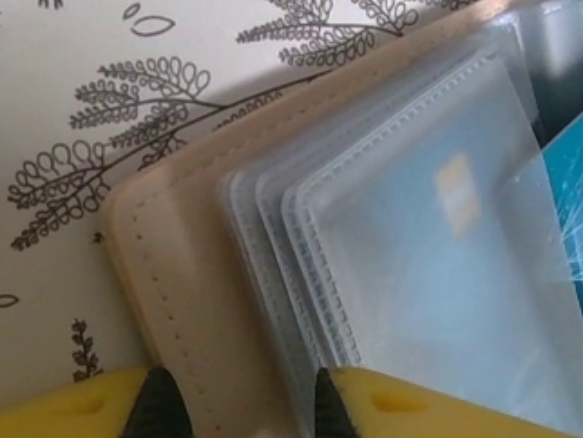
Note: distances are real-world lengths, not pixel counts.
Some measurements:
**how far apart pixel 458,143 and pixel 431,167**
About 0.7 cm, straight-line.

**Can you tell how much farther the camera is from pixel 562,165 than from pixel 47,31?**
Roughly 3.8 cm farther from the camera.

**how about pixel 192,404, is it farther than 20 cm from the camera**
No

